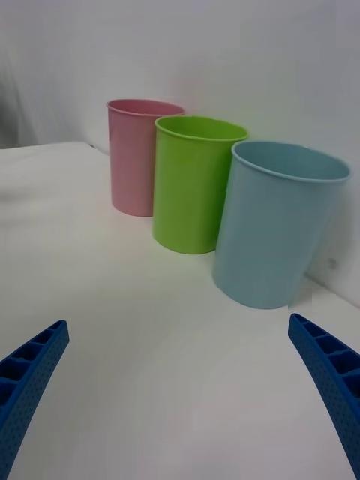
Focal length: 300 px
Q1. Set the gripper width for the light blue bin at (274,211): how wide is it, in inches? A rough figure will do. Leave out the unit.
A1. 6

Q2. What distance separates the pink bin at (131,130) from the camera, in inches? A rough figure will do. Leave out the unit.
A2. 22

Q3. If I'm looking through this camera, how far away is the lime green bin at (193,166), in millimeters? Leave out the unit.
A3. 475

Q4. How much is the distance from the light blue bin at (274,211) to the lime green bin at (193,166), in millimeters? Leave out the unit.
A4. 162

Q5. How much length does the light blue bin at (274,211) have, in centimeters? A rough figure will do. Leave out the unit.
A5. 26

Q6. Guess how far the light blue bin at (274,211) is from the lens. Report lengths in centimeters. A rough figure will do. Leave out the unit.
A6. 38

